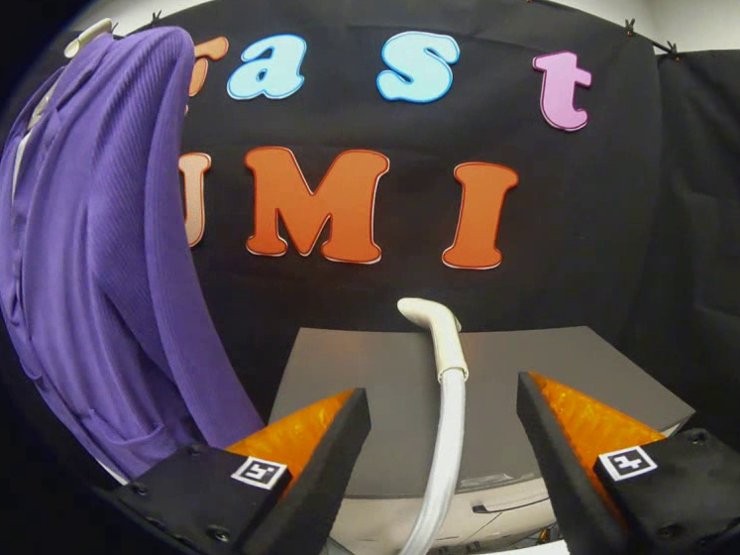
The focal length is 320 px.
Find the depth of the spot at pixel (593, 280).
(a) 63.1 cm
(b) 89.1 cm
b

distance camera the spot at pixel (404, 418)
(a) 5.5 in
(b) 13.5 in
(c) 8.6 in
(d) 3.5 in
b

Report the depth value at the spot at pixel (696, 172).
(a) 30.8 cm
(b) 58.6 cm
b

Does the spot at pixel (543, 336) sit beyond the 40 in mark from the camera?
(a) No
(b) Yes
a

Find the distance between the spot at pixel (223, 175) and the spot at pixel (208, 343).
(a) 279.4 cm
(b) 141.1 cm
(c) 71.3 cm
c

